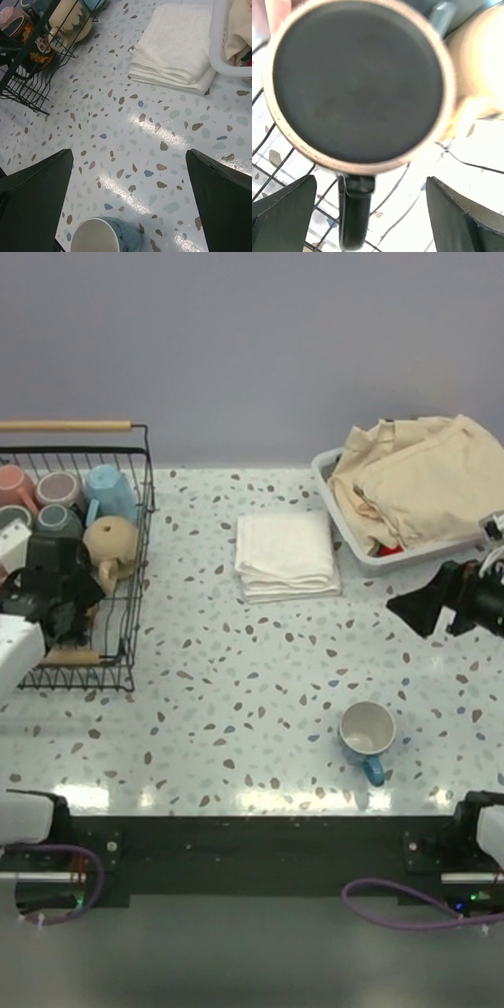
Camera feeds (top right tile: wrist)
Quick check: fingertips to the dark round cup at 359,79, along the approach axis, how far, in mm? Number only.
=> 28
